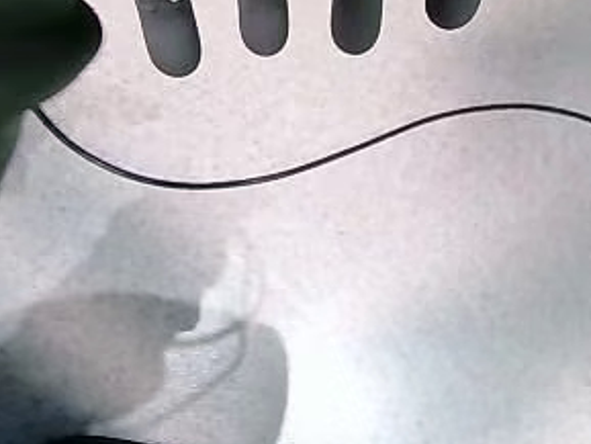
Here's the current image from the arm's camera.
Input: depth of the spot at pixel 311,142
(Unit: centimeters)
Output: Approximately 53.1 cm.
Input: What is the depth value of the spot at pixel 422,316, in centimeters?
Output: Looks like 52.4 cm.
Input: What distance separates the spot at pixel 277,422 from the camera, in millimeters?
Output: About 498 mm from the camera.
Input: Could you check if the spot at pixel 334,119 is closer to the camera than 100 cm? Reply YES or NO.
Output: YES
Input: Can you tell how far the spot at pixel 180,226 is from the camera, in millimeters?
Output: 505 mm, roughly.
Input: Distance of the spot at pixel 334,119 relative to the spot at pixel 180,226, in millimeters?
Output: About 154 mm apart.
